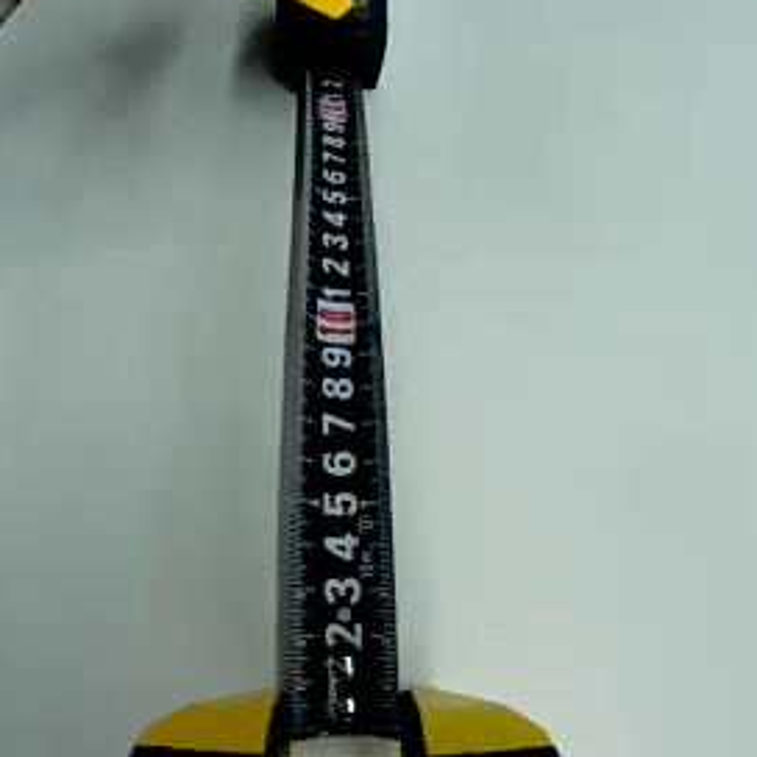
**Question:** What depth does the camera see the tape measure near (340,630) at? A rough figure will do.
**Answer:** 11 cm.

**Question:** how wide would u say the tape measure near (340,630) is
A rough figure will do.
**Answer:** 2 cm.

